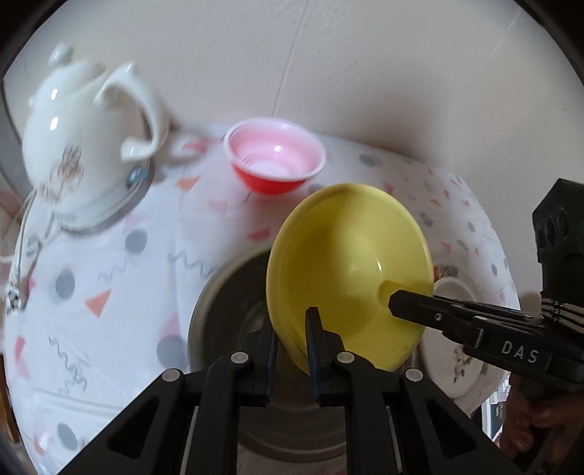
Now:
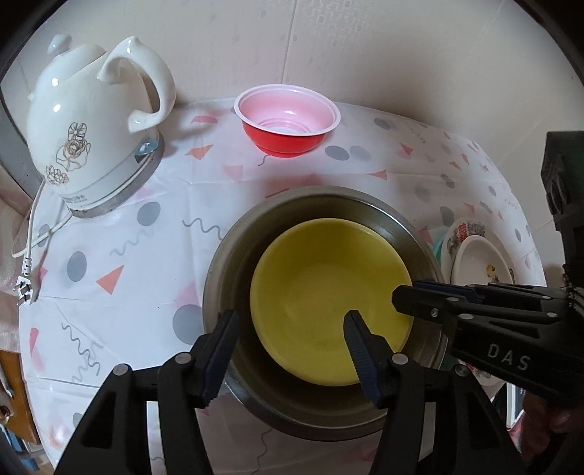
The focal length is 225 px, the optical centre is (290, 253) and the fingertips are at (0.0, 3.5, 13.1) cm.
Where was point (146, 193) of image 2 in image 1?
[135, 220]
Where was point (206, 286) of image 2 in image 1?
[193, 319]
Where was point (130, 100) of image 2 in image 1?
[124, 127]
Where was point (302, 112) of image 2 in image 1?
[289, 149]
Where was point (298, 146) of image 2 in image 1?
[282, 187]
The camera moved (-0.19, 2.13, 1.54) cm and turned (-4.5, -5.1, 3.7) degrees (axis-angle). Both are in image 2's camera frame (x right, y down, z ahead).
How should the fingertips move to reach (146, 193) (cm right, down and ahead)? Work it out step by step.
Match in image 1: (135, 220)
Lens distortion: too large to triangulate
Estimated depth ≈ 19.2 cm
Right of the camera ≈ -14.9 cm
Down from the camera ≈ -6.2 cm
From the fingertips = (right, down, depth) - fingertips = (-14.9, -6.2, 19.2) - (0.0, 3.5, 13.1) = (-14.9, -9.7, 6.1) cm
Between the fingers? no
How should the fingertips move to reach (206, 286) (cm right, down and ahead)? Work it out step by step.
Match in image 1: (193, 319)
Lens distortion: too large to triangulate
Estimated depth ≈ 12.9 cm
Right of the camera ≈ -5.1 cm
Down from the camera ≈ 2.0 cm
From the fingertips = (right, down, depth) - fingertips = (-5.1, 2.0, 12.9) - (0.0, 3.5, 13.1) = (-5.1, -1.5, -0.2) cm
Between the fingers? no
